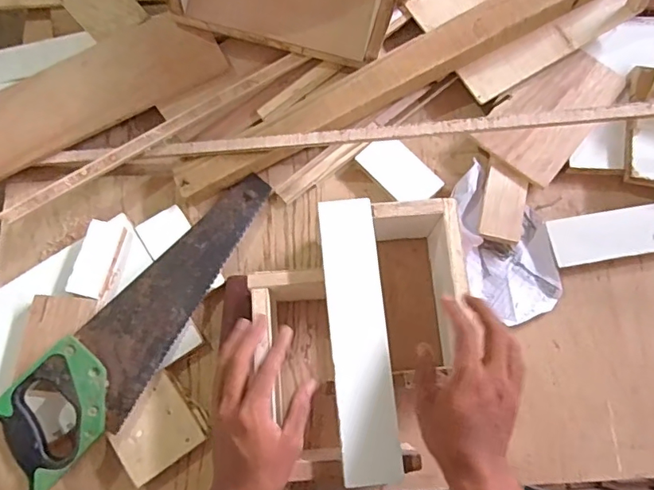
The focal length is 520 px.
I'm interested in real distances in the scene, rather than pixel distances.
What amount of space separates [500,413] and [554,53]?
1.689ft

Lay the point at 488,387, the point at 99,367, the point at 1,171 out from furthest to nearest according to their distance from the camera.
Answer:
the point at 1,171 > the point at 99,367 > the point at 488,387

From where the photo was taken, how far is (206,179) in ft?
2.291

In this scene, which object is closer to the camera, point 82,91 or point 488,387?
point 488,387

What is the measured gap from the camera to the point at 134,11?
76.0 cm

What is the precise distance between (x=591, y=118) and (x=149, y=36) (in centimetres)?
60.8

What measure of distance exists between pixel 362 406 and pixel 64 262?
0.430 m

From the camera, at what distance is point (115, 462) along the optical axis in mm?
619

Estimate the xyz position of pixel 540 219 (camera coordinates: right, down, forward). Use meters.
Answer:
(0.286, -0.035, 0.694)

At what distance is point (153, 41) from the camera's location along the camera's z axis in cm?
74.9

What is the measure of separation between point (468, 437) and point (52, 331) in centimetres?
49.6

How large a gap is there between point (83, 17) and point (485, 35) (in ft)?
1.943

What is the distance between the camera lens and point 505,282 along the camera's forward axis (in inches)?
26.48

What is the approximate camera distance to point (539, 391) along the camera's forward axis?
0.635 m

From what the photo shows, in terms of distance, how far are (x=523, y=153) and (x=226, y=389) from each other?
0.494 m

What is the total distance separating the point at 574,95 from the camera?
721 millimetres

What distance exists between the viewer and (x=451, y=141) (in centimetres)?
73.7

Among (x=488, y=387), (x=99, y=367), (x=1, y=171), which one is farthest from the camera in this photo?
(x=1, y=171)

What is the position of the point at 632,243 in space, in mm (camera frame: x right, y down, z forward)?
(395, -2, 669)

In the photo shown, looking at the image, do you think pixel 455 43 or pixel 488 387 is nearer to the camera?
pixel 488 387

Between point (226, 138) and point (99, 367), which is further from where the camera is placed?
point (226, 138)

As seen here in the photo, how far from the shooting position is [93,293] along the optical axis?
2.142 ft

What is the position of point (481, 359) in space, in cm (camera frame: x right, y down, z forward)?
(14.4, 10.6, 48.2)
